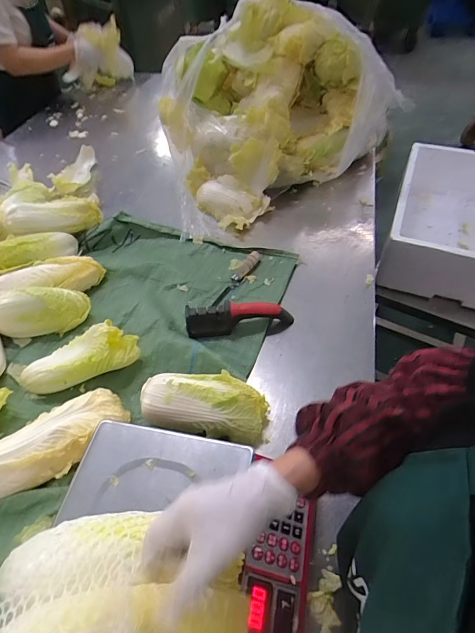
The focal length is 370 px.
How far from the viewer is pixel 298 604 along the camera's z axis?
17.16 inches

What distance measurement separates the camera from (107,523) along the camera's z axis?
386 millimetres

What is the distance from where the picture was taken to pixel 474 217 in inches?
50.15

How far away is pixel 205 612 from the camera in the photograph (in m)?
0.296

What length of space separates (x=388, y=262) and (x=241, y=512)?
34.75 inches

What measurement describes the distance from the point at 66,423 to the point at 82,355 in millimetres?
121

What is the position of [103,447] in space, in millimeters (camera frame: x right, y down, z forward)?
(-176, 173, 490)

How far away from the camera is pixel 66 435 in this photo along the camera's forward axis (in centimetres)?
55.8

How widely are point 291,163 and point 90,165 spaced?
2.210ft

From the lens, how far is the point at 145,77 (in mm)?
1770

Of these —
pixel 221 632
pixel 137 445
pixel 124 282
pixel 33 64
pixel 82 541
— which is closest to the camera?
pixel 221 632

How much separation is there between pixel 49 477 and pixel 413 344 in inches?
56.04

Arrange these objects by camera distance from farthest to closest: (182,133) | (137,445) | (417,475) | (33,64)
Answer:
1. (33,64)
2. (182,133)
3. (137,445)
4. (417,475)

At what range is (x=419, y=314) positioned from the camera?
1091 millimetres

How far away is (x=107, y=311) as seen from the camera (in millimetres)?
795

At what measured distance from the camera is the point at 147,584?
1.027 feet

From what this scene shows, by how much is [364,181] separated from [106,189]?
76.4 centimetres

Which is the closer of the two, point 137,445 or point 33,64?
point 137,445

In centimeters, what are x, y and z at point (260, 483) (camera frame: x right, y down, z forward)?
(1.9, 13.8, 30.9)

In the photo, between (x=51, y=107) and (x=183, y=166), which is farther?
(x=51, y=107)

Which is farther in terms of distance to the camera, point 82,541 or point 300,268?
point 300,268

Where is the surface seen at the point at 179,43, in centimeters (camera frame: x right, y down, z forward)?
(-15.0, -71.4, 97.6)

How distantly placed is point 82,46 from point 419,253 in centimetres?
158.3
